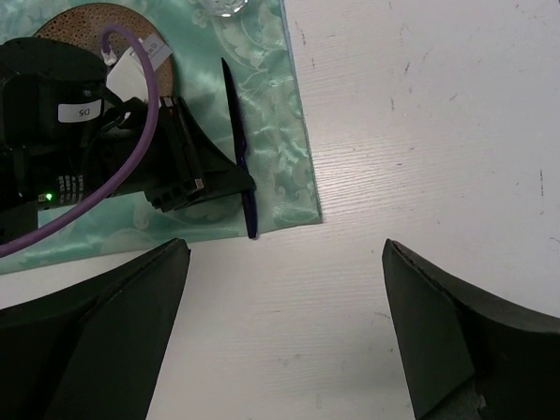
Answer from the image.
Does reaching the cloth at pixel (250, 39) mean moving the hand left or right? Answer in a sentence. To center on the cloth at pixel (250, 39), the arm must translate left.
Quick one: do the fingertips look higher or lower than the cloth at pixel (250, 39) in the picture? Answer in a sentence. The fingertips are lower in the picture.
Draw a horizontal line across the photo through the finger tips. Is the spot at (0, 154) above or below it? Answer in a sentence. In the photo, the spot at (0, 154) is above the finger tips.
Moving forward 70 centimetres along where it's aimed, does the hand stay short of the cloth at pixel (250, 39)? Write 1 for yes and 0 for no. 0
